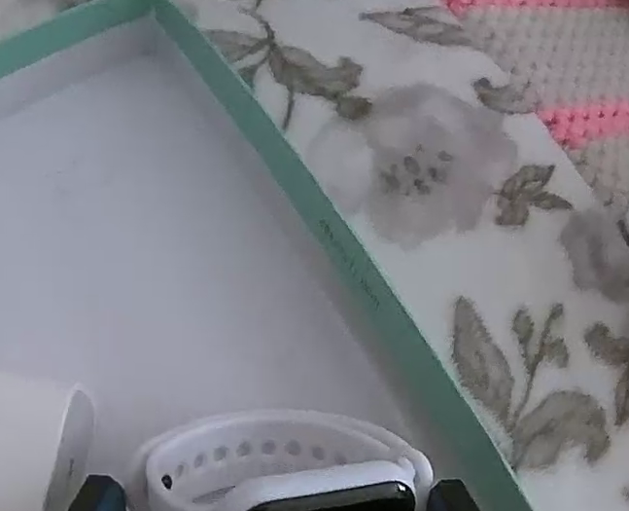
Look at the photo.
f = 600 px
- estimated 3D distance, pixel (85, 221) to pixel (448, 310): 11.1 cm
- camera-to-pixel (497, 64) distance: 22.5 cm
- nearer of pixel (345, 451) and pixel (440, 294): pixel (345, 451)
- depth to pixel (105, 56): 19.0 cm
